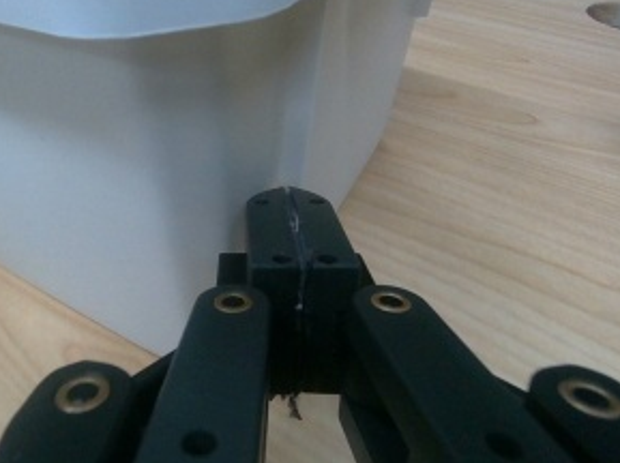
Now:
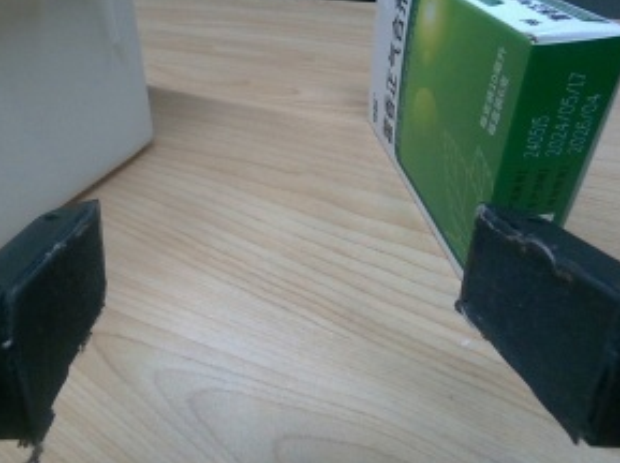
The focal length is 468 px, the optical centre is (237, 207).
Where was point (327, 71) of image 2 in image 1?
[558, 85]
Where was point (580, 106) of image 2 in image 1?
out of view
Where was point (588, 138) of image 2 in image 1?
out of view
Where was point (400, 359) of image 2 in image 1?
out of view
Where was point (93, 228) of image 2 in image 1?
on the gripper
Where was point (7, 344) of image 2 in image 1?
on the gripper
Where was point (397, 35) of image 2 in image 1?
out of view
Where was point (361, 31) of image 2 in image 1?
[568, 15]
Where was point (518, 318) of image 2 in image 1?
on the gripper
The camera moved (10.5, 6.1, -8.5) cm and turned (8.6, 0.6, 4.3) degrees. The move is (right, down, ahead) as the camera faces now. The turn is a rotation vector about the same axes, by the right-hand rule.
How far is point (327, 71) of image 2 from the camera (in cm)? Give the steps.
Same point in image 1: (558, 85)
Lens distortion: small
Without the rotation = (558, 85) rotated by (-8.6, -0.6, -4.3) degrees = (534, 136)
Disparity in x = 534 - 327 = 207 px
Pixels from centre = 534 - 237 = 297 px
Depth = (focal length · move right - pixels from centre · move ahead) / disparity = (468 · 10.5 - 297 · (-8.5)) / 207 = (4914 - (-2524.5)) / 207 = 7438.5 / 207 = 35.9 cm
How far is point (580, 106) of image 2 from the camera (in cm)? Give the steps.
Same point in image 1: out of view, so can't triangulate
Estimated depth ≈ 13.0 cm
